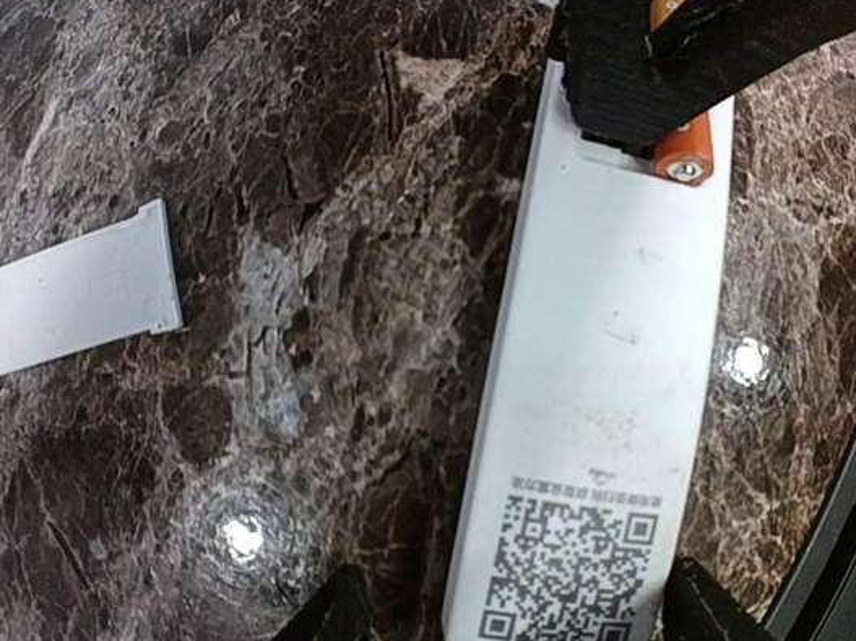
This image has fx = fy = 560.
What is the white remote control's position relative to the fingertips, in the tool frame? Answer in a sentence.
Relative to the gripper's fingertips, the white remote control is positioned 1.4 cm to the right, 3.9 cm up and 0.9 cm forward.

Is the robot's tool lined up with the batteries, allowing 5 cm of error? Answer yes or no.
No

What vertical correction in the tool frame aligns the tool tip with the detached white battery cover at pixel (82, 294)? Answer in a sentence.
In the end effector frame, the vertical misalignment between the approach axis and the detached white battery cover is 4.9 cm up.

How far forward is the detached white battery cover, measured from the fingertips along where the gripper points? Answer in a sentence.
The approach depth from the fingertips to the detached white battery cover is about 2.2 cm.

In the approach direction, what's the distance between the fingertips and the batteries? Answer in a sentence.
Measured along the approach axis, the fingertips are short of the batteries by 2.9 cm.

Camera view: the detached white battery cover left or right of the gripper? Answer in a sentence.
Relative to the end effector, the detached white battery cover falls on the left.

